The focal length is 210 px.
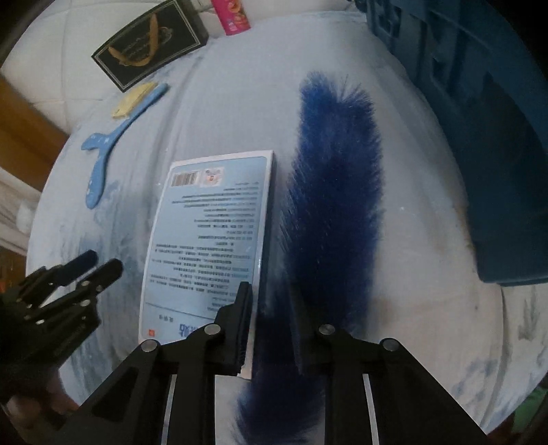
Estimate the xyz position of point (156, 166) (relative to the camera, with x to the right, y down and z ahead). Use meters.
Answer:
(-0.137, -0.079, 0.220)

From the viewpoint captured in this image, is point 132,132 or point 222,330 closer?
point 222,330

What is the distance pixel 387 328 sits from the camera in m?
0.116

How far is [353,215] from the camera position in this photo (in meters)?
0.144

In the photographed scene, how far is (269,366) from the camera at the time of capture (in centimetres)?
12.5

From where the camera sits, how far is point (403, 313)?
0.117m

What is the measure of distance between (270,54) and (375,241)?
12.88 inches

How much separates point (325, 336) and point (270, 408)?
9.9 cm

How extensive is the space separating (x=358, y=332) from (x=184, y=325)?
0.388 feet

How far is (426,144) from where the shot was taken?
5.78 inches

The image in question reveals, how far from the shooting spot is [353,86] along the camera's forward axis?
0.625 feet

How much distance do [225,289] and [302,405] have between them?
10.0 centimetres

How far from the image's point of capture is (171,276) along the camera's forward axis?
144 mm

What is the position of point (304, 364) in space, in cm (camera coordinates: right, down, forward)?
(1.1, 4.5, 6.2)

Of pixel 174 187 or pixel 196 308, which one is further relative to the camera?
pixel 174 187

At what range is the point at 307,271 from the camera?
141mm

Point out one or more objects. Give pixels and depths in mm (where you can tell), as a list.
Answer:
- blue plastic crate (480,136)
- pale blue boxed book (212,239): 144 mm

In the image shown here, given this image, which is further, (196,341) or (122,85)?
(122,85)
